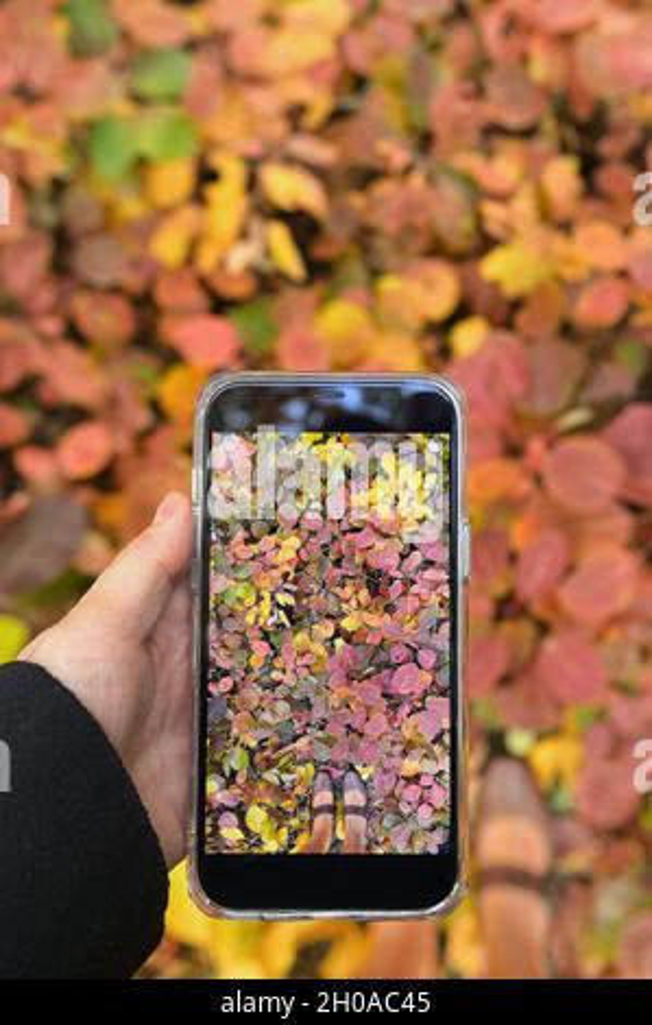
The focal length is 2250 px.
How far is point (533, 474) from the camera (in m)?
1.235
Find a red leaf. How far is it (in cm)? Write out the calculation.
Location: (583, 474)
Edge pixels: (544, 463), (620, 485)
Apparent size = sqrt((620 - 544)^2 + (485 - 463)^2) = 79 px
Real size: about 4.3 cm
Distance = focal length * real size / apparent size = 2250 * 4.3 / 79 = 122.5 cm
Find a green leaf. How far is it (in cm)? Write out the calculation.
Location: (160, 75)
Edge pixels: (131, 88), (190, 62)
Apparent size = sqrt((190 - 131)^2 + (88 - 62)^2) = 64 px
Real size: about 3.8 cm
Distance = focal length * real size / apparent size = 2250 * 3.8 / 64 = 133.6 cm
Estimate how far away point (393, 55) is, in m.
1.319
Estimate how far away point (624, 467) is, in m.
1.229
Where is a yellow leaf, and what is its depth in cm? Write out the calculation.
Location: (223, 210)
Edge pixels: (208, 271), (232, 155)
Apparent size = sqrt((232 - 208)^2 + (271 - 155)^2) = 118 px
Real size: about 6.8 cm
Distance = focal length * real size / apparent size = 2250 * 6.8 / 118 = 129.7 cm
